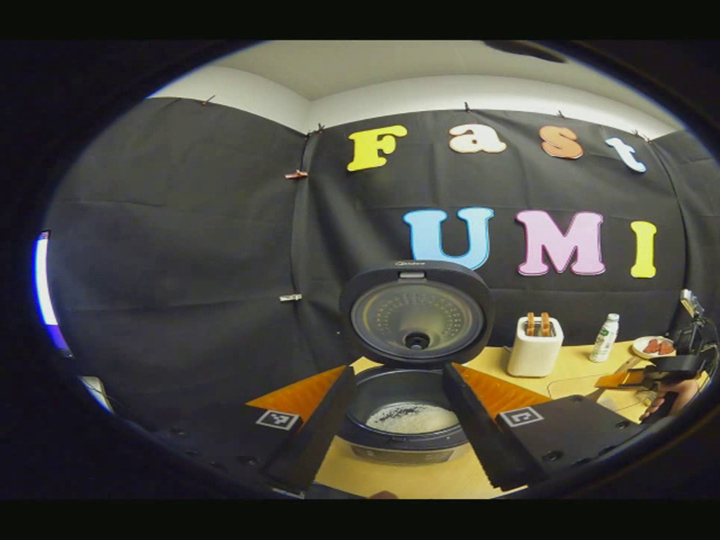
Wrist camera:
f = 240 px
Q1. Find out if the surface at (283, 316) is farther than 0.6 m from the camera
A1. yes

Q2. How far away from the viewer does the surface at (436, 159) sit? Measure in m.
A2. It's about 0.837 m away.

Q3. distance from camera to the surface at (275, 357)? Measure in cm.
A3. Somewhere near 107.7 cm.

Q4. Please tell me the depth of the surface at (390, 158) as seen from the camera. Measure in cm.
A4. Close to 93.6 cm.

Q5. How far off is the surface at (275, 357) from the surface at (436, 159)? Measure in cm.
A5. Roughly 126.1 cm.

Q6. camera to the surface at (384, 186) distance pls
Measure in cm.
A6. 94.7 cm, roughly.

